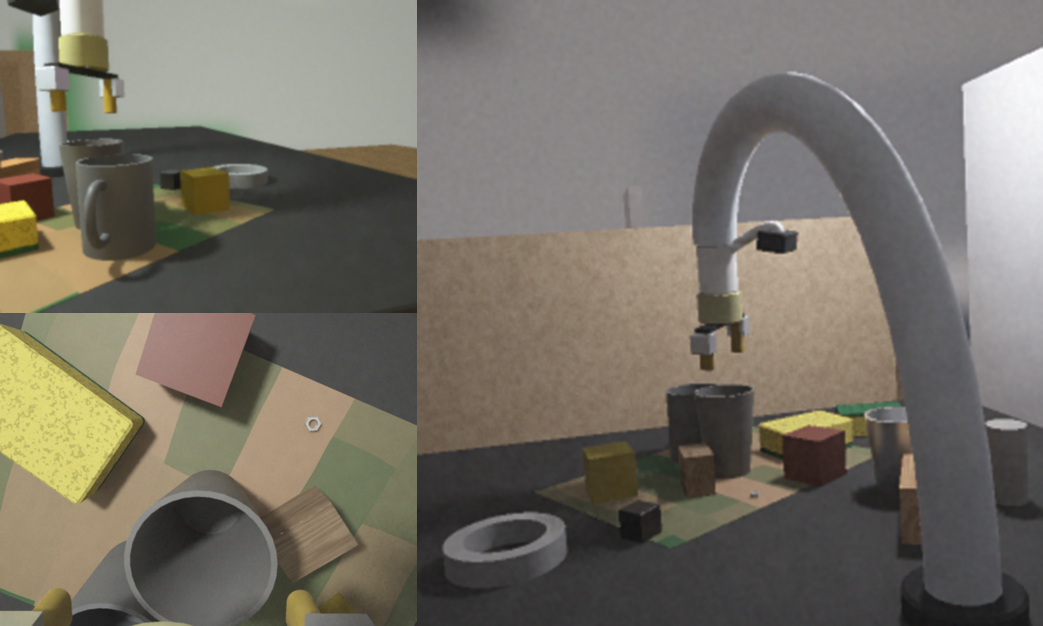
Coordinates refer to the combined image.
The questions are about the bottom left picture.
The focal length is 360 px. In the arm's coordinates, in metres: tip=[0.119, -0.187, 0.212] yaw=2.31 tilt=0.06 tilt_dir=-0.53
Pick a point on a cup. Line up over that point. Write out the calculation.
Cup: pixel (201, 554)
Spot straight below the gripper: (203, 505)
Offset right in the picture ≈ 0.001 m
Offset up in the picture ≈ -0.027 m
Picture right, in the arm's axes = (cos(yaw), sin(yaw)) = (cos(2.31), sin(2.31)) = (-0.674, 0.739)
Picture up, in the arm's axes = (-sin(yaw), cos(yaw)) = (-0.739, -0.674)
Move = offset right × picture right + offset up × picture up = 0.001 × (-0.674, 0.739) + (-0.027) × (-0.739, -0.674) = (0.019, 0.019) m
Target = tip + move = (0.119, -0.187) + (0.019, 0.019) = (0.138, -0.168) m
Distance to move = √(0.019² + 0.019²) = 0.027 m
Already lined up (within 0.02 m)? 0.027 ≥ 0.02, so no
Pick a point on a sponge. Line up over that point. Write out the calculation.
Sponge: pixel (58, 418)
Spot straight below the gripper: (203, 505)
Offset right in the picture ≈ -0.092 m
Offset up in the picture ≈ 0.067 m
Picture right, in the arm's axes = (cos(yaw), sin(yaw)) = (cos(2.31), sin(2.31)) = (-0.674, 0.739)
Picture up, in the arm's axes = (-sin(yaw), cos(yaw)) = (-0.739, -0.674)
Move = offset right × picture right + offset up × picture up = -0.092 × (-0.674, 0.739) + 0.067 × (-0.739, -0.674) = (0.012, -0.113) m
Target = tip + move = (0.119, -0.187) + (0.012, -0.113) = (0.131, -0.300) m
Distance to move = √(0.012² + (-0.113)²) = 0.114 m
Already lined up (within 0.02 m)? 0.114 ≥ 0.02, so no
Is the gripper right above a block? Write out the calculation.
Block: pixel (307, 533)
Spot straight below the gripper: (203, 505)
Offset right in the picture ≈ 0.070 m
Offset up in the picture ≈ -0.004 m
Picture right, in the arm's axes = (cos(yaw), sin(yaw)) = (cos(2.31), sin(2.31)) = (-0.674, 0.739)
Picture up, in the arm's axes = (-sin(yaw), cos(yaw)) = (-0.739, -0.674)
Move = offset right × picture right + offset up × picture up = 0.070 × (-0.674, 0.739) + (-0.004) × (-0.739, -0.674) = (-0.044, 0.054) m
Target = tip + move = (0.119, -0.187) + (-0.044, 0.054) = (0.075, -0.133) m
Distance to move = √((-0.044)² + 0.054²) = 0.070 m
Lined up (within 0.02 m)? 0.070 ≥ 0.02, so no
